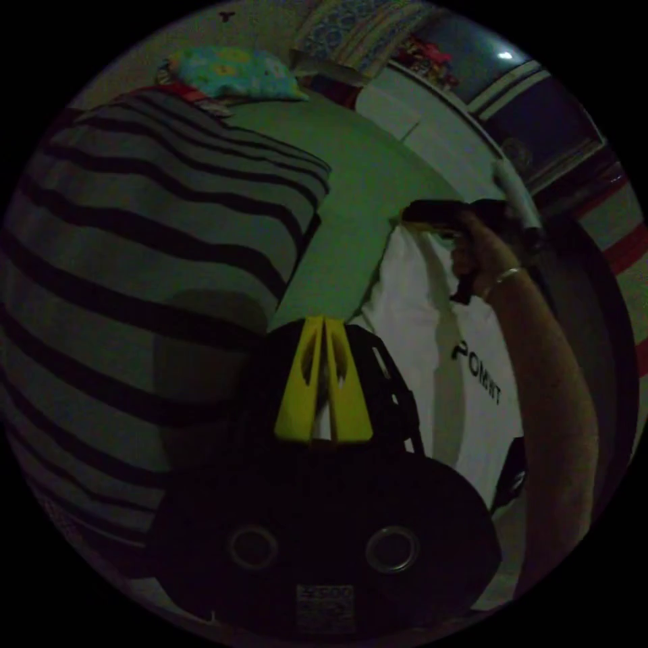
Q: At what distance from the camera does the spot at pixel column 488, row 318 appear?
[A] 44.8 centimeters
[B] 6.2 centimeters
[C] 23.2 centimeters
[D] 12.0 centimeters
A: A
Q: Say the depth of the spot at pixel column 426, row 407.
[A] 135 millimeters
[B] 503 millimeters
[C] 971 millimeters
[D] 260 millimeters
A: D
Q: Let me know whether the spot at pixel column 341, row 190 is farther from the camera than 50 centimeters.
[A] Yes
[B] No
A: B
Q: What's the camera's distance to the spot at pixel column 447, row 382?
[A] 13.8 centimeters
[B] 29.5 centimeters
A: B
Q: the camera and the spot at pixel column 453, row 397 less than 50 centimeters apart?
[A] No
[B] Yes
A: B
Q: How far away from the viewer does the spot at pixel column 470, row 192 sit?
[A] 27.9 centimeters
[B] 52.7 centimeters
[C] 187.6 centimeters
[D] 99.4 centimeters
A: D
